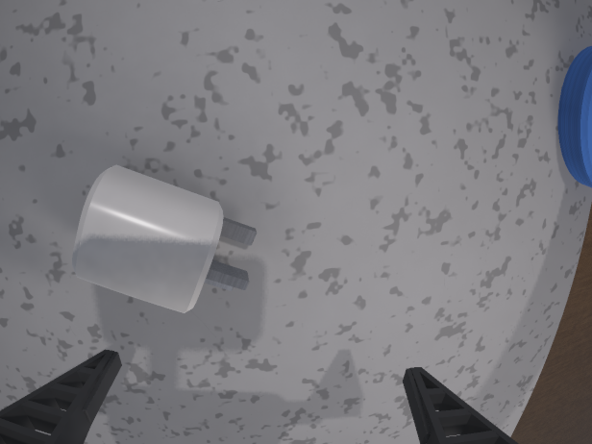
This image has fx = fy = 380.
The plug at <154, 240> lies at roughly 0.114 meters from the camera.
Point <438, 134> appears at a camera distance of 0.160 meters.
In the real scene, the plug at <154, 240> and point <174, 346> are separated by 0.082 meters, point to point.
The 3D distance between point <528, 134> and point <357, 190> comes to 0.101 meters.
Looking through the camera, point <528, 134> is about 0.169 meters away.
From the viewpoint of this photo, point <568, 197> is 0.190 meters away.
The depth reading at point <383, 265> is 0.178 meters.
